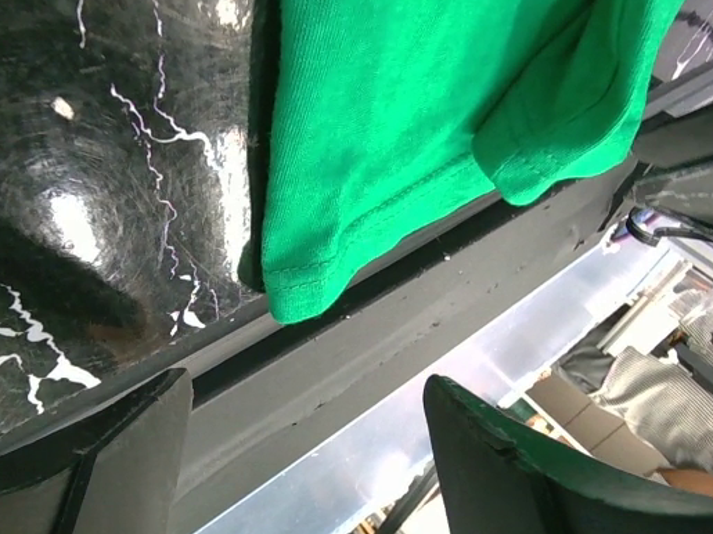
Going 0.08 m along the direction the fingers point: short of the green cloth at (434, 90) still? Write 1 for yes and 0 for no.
0

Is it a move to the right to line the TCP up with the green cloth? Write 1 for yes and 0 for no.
1

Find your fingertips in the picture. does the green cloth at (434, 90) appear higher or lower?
higher

